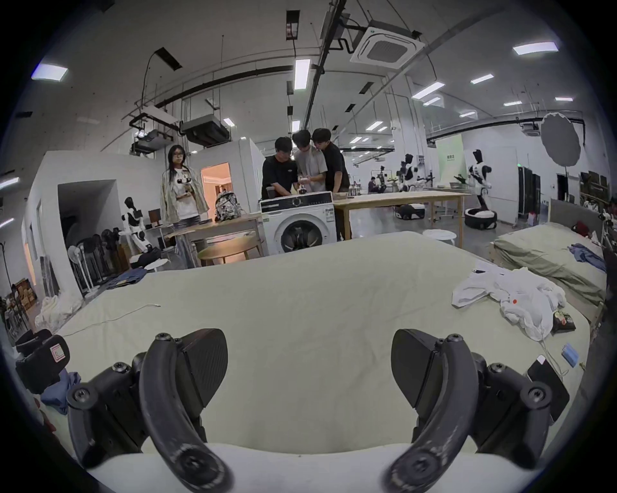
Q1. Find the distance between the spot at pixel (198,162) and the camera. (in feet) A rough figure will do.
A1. 18

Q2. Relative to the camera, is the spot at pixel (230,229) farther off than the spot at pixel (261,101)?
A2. Nope.

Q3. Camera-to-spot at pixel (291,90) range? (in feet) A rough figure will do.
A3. 19

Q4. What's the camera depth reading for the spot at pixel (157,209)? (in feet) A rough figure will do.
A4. 13

